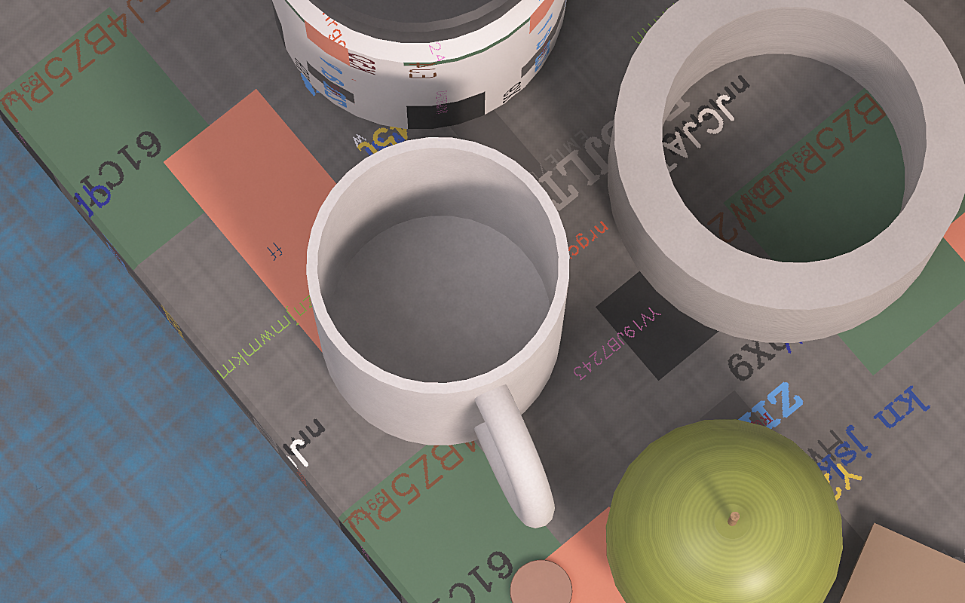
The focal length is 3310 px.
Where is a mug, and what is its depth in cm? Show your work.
Position in the image: (444, 301)
Edges: (316, 321), (560, 337)
Span in pixels = √((560 − 316)² + (337 − 321)²) = 245 px
True span ≈ 6.9 cm
Distance = focal length × true span ÷ span in pixels = 3310 × 6.9 ÷ 245 = 93.2 cm
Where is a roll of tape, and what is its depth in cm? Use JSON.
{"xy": [740, 280], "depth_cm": 93.9}
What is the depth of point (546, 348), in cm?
91.6
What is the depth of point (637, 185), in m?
0.945
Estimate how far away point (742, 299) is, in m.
0.938
